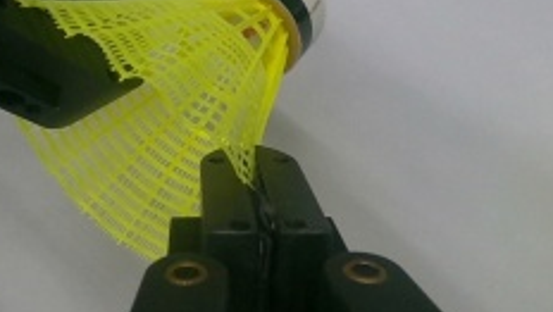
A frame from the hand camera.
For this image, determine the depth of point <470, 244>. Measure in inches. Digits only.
6.4

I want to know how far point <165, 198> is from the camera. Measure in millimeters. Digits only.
121

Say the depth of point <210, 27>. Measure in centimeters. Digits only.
9.7

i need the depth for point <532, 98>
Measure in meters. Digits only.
0.182

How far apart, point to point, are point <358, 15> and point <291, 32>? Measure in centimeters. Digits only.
9.0

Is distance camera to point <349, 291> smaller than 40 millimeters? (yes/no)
No

